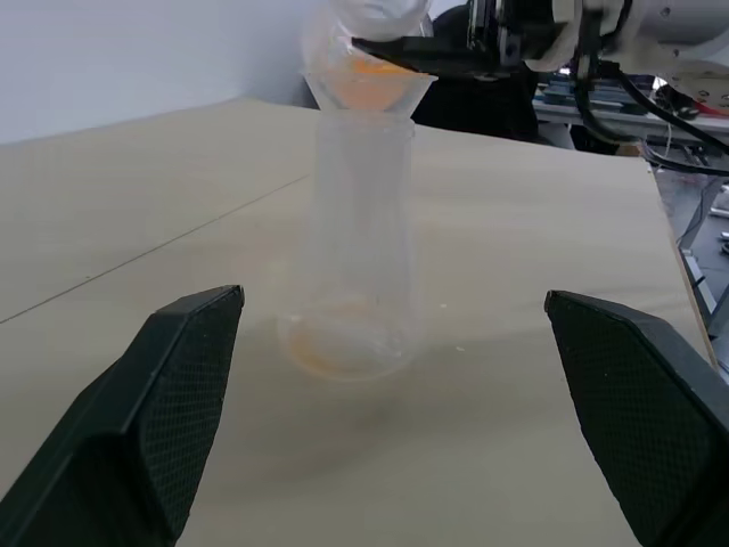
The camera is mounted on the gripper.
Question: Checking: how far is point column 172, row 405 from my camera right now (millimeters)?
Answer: ~65 millimeters

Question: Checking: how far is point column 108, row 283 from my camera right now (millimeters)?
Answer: ~311 millimeters

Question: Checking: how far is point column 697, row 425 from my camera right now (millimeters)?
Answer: ~59 millimeters

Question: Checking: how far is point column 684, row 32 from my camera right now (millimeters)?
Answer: ~231 millimeters

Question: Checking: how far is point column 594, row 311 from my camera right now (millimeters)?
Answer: ~83 millimeters

